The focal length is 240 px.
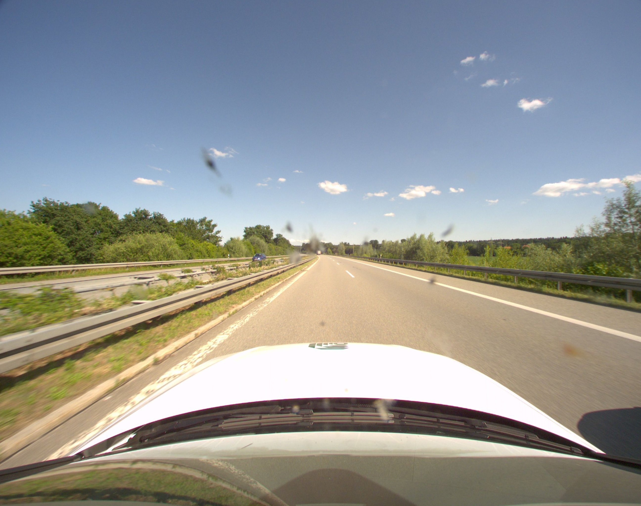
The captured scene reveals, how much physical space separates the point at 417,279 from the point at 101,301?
501 inches

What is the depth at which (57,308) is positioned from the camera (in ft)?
11.5

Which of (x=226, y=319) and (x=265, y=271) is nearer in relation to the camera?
(x=226, y=319)

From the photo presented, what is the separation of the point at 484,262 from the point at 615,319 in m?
19.9

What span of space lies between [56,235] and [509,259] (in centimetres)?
3415

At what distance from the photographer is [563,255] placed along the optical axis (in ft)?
44.1

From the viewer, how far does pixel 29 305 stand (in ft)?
11.4

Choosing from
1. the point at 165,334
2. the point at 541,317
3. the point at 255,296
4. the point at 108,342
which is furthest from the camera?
the point at 255,296

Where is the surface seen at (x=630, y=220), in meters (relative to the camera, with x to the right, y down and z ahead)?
(13.77, -1.39, 10.79)

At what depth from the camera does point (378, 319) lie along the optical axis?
217 inches

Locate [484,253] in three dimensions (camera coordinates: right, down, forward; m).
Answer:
(14.82, 0.17, 22.32)

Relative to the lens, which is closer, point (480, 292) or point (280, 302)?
point (280, 302)

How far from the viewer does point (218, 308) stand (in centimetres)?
615

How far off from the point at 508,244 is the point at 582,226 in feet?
25.2

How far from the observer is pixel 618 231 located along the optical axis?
10645 mm

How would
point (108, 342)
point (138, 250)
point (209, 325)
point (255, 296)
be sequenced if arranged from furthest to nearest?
point (138, 250), point (255, 296), point (209, 325), point (108, 342)

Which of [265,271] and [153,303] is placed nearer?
[153,303]

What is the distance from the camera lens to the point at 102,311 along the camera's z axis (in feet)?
11.8

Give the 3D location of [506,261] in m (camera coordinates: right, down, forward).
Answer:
(15.29, 0.78, 20.16)

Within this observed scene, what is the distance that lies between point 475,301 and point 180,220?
230 feet

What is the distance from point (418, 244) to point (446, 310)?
1326 inches

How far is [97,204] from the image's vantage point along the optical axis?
48.1 metres

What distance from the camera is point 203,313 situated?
18.4 ft
